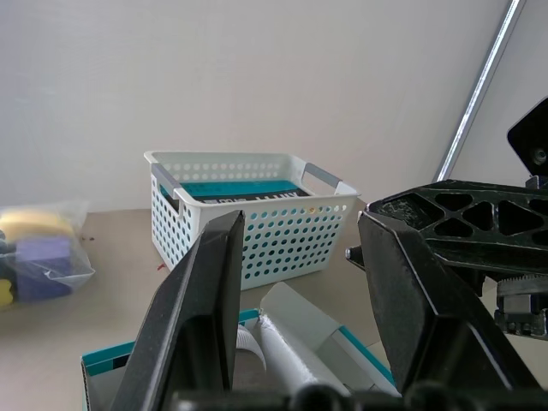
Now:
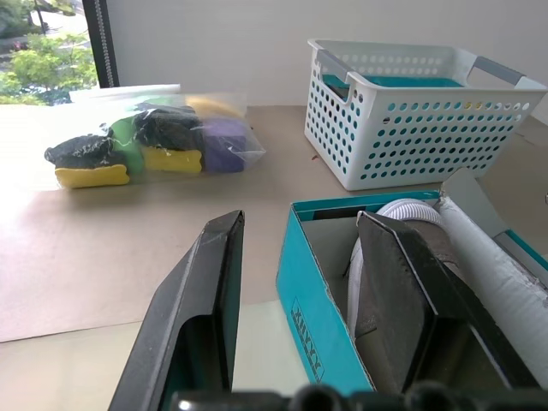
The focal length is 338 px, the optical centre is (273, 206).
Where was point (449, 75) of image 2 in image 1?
[288, 177]
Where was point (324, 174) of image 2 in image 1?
hidden
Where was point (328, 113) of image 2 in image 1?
[167, 223]
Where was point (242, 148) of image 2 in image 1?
[63, 272]
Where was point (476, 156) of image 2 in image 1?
[314, 252]
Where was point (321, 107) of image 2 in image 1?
[162, 216]
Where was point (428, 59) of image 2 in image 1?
[267, 164]
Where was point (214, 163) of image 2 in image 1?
[28, 292]
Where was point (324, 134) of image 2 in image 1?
[166, 244]
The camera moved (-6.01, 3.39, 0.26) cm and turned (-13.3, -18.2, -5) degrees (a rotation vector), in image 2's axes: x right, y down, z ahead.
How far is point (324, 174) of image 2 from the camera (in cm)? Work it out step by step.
In image 1: hidden, so can't triangulate
Depth by eye ≈ 43.2 cm
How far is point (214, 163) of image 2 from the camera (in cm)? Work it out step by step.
In image 1: (28, 292)
Lens distortion: too large to triangulate
Depth by eye ≈ 39.3 cm
